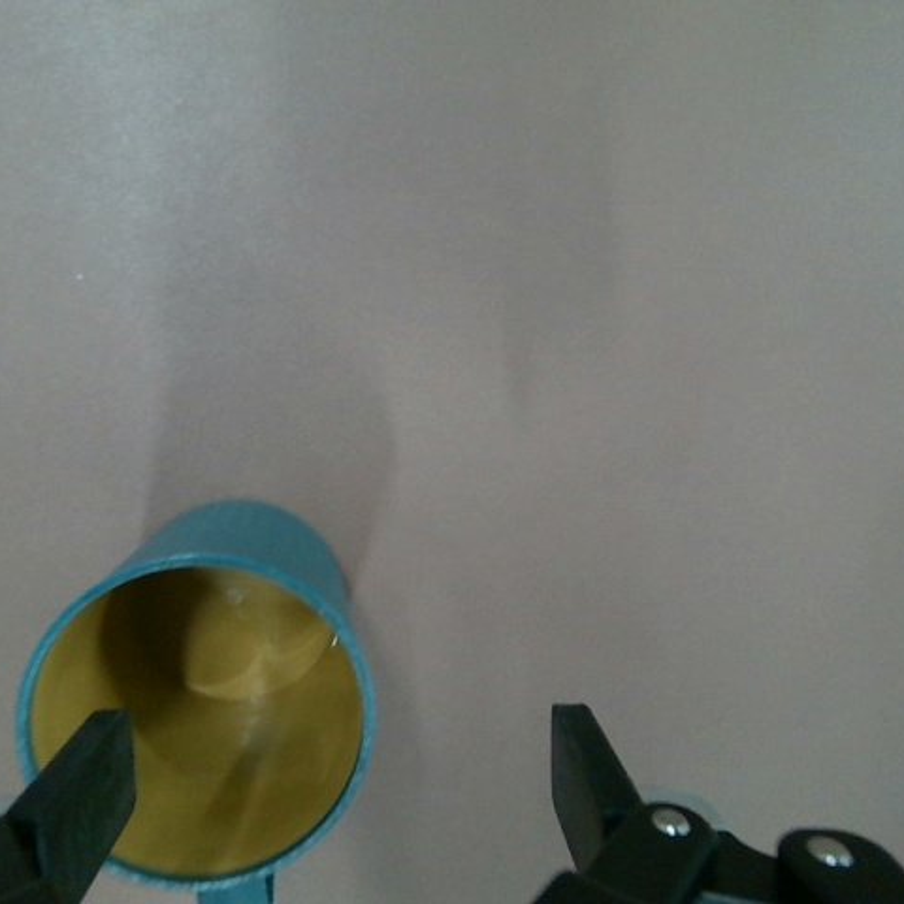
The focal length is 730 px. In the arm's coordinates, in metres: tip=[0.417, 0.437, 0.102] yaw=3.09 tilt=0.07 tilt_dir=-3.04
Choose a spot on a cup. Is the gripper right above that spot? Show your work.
Cup: pixel (217, 635)
Where the gripper would land: (337, 593)
Offset right in the image ≈ -0.042 m
Offset up in the image ≈ -0.011 m
Image right, in the arm's axes = (cos(yaw), sin(yaw)) = (cos(3.09), sin(3.09)) = (-0.999, 0.052)
Image up, in the arm's axes = (-sin(yaw), cos(yaw)) = (-0.052, -0.999)
Move = offset right × image right + offset up × image up = -0.042 × (-0.999, 0.052) + (-0.011) × (-0.052, -0.999) = (0.043, 0.009) m
New position = tip + move = (0.417, 0.437) + (0.043, 0.009) = (0.460, 0.446) m
Distance to move = √(0.043² + 0.009²) = 0.044 m
Lined up (within 0.02 m)? 0.044 ≥ 0.02, so no
